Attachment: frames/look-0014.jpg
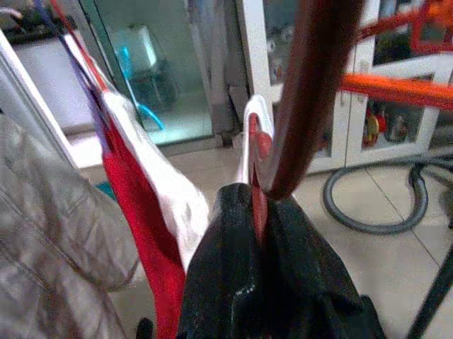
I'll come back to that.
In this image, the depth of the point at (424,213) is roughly 96.7 cm.
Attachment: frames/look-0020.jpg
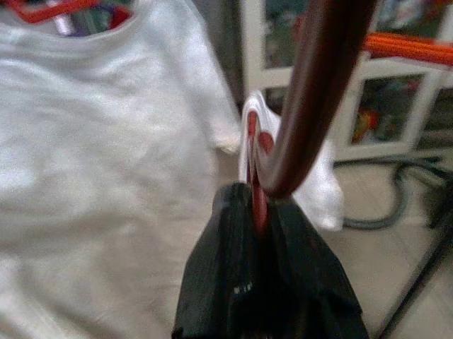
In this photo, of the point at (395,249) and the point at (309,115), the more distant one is the point at (395,249).
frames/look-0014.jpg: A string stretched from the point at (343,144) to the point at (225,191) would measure 113.2 cm.
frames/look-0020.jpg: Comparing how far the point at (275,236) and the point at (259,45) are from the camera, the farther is the point at (259,45).
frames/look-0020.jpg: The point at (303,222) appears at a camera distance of 7.0 cm.
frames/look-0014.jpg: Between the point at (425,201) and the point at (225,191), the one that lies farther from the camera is the point at (425,201).
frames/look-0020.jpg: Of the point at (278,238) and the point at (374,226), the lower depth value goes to the point at (278,238).
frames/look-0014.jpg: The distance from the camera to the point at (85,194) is 50.3 cm.
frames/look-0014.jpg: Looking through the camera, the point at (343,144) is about 111.5 cm away.
